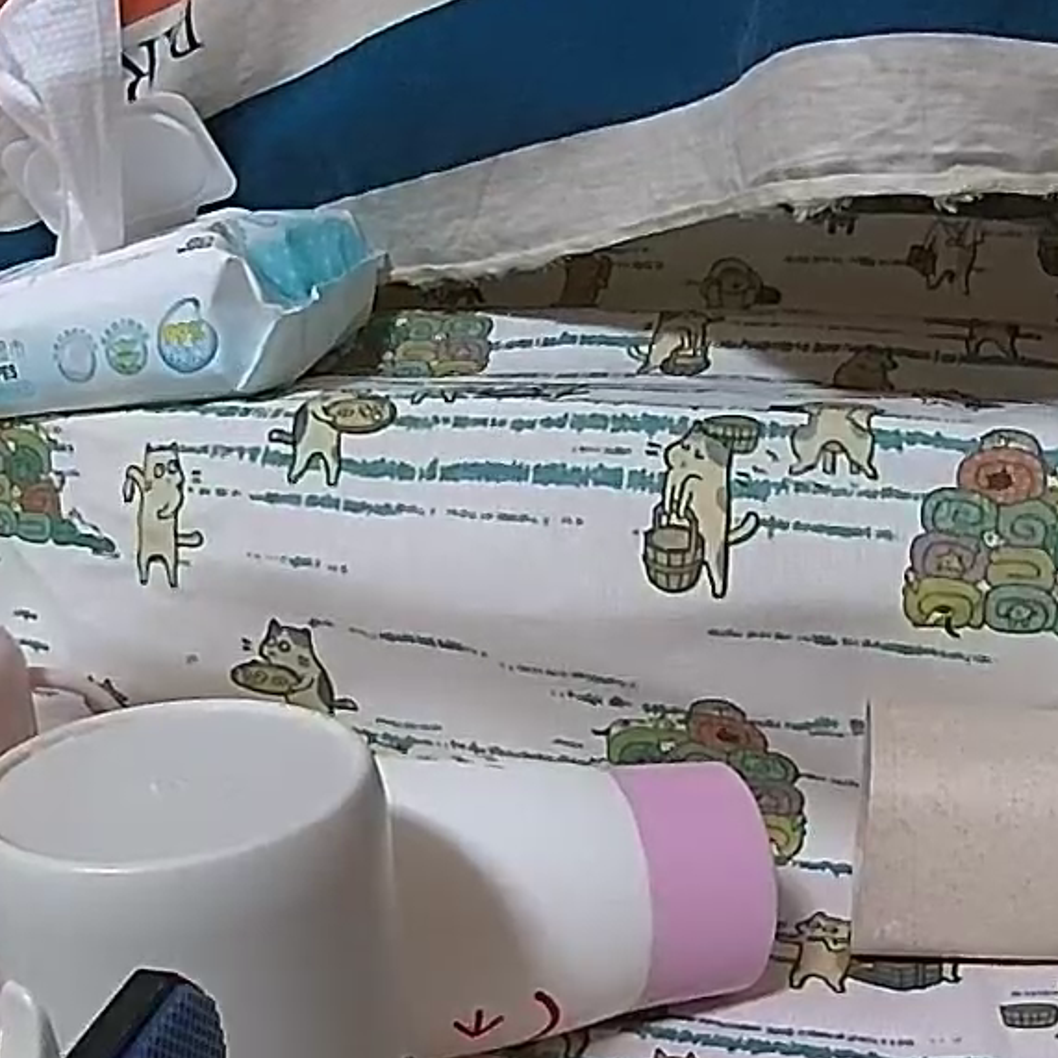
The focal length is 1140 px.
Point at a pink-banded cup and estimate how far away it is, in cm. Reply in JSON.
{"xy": [597, 903], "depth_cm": 25.1}
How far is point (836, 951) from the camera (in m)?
0.328
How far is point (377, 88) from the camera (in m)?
0.393
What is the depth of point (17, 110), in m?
0.355
